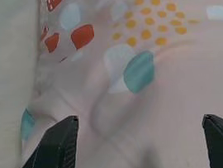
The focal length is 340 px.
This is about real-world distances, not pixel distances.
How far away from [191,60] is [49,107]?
0.342 feet

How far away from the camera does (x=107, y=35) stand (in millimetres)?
239

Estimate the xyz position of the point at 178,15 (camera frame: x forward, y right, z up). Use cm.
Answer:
(22.2, 4.5, 4.6)

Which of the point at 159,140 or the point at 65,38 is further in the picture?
the point at 65,38

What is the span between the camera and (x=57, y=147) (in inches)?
3.44

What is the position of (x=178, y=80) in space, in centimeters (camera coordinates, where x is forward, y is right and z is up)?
(19.0, 3.9, 0.2)

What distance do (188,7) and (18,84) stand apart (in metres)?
0.224

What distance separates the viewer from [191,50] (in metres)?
0.201

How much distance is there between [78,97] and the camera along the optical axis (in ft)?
0.737

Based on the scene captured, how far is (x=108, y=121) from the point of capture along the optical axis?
0.653ft

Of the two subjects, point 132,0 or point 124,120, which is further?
point 132,0

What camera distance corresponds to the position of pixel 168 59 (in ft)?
0.654

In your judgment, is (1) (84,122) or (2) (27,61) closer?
(1) (84,122)

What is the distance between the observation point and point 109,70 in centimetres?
21.7

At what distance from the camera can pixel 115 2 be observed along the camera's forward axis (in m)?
0.260

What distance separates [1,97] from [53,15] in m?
0.111

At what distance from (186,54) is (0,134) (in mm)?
222

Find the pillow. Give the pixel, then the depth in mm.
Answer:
(191, 46), 203 mm
